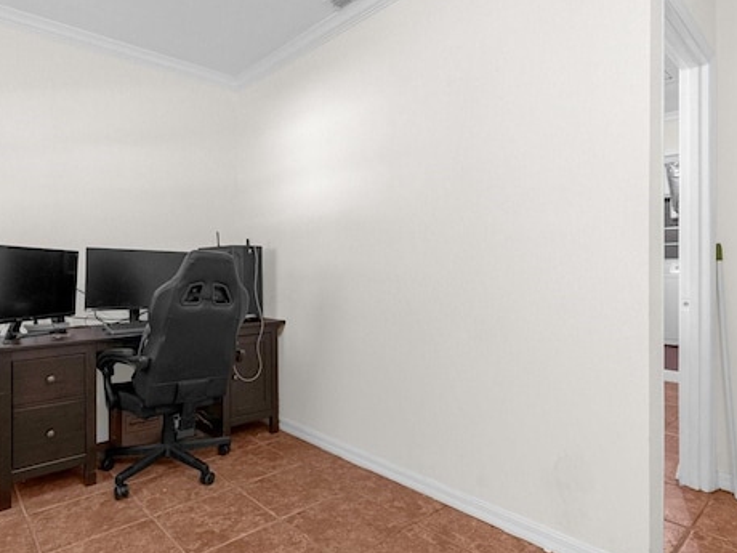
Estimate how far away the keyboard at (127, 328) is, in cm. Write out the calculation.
Edges: (104, 328), (145, 327)
Real span ~ 25.3 cm
Span in pixels = sqrt((145 - 104)**2 + (328 - 327)**2) = 41 px
Focal length ~ 480 px
Depth = focal length * real span / span in pixels = 480 * 25.3 / 41 = 296.2 cm
